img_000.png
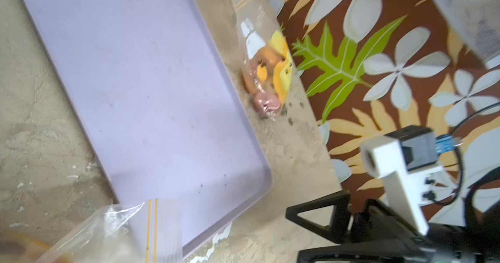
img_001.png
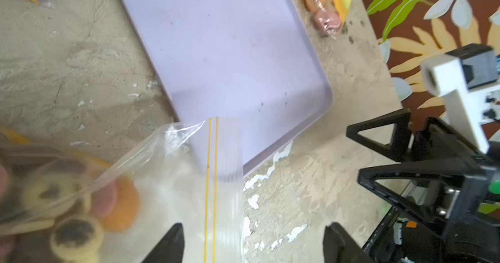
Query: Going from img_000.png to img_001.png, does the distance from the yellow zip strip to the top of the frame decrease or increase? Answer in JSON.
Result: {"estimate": "decrease"}
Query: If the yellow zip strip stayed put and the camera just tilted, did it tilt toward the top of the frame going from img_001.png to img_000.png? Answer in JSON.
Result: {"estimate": "yes"}
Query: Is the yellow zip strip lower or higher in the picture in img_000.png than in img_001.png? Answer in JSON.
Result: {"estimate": "lower"}
